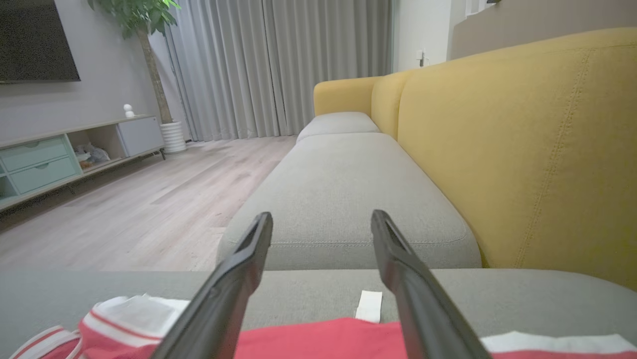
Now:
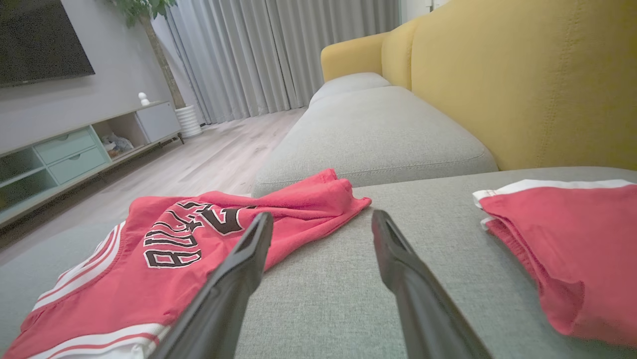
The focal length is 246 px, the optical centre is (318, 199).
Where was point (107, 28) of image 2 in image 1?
[101, 37]
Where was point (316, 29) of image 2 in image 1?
[312, 63]
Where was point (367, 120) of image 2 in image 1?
[350, 177]
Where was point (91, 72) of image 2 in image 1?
[77, 78]
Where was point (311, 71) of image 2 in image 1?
[304, 101]
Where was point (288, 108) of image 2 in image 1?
[278, 135]
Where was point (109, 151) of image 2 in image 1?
[82, 162]
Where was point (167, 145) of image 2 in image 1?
[147, 159]
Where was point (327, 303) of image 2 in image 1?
out of view
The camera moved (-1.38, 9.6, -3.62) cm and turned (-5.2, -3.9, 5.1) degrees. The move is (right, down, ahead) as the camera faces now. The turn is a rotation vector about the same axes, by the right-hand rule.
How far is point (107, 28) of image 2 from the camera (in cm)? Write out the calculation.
Match in image 1: (101, 37)
Lens distortion: too large to triangulate
Estimated depth ≈ 235.1 cm
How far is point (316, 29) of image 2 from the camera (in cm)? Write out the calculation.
Match in image 1: (312, 63)
Lens distortion: small
With the camera's turn undone = (312, 63) rotated by (5.2, 3.9, -5.1) degrees = (315, 33)
Parallax in y = 33 - 29 = 4 px, too small to triangulate
Estimated depth ≈ 304.0 cm
